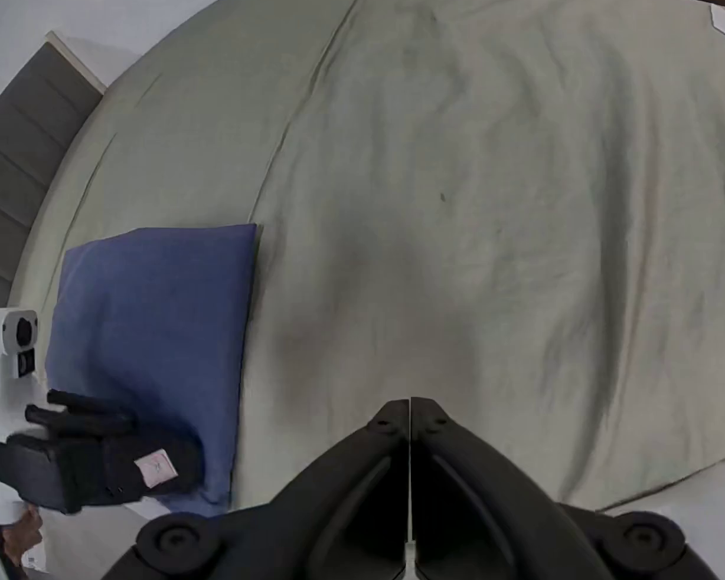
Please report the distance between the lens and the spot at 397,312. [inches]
7 in
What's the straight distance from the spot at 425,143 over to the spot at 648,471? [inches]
9 in
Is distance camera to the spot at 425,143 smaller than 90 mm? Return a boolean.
False
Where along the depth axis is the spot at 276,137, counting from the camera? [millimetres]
263 mm
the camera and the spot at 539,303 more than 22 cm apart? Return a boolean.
False
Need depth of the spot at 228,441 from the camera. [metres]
0.18 m
